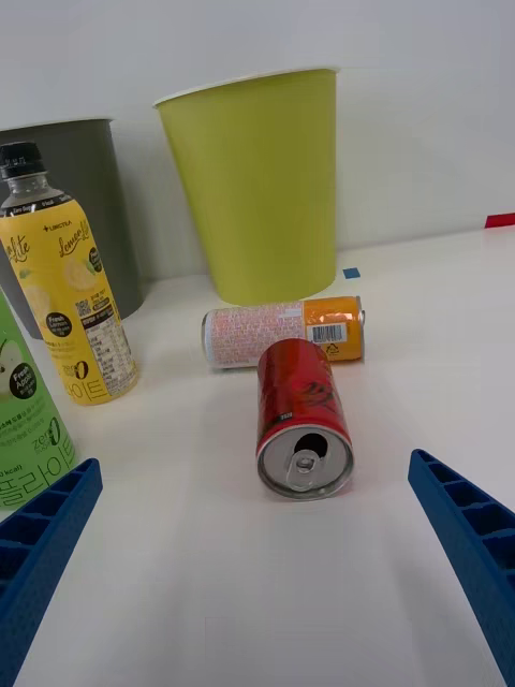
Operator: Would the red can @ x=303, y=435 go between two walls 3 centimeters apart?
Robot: No.
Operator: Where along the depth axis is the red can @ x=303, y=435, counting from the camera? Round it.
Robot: 22 centimeters.
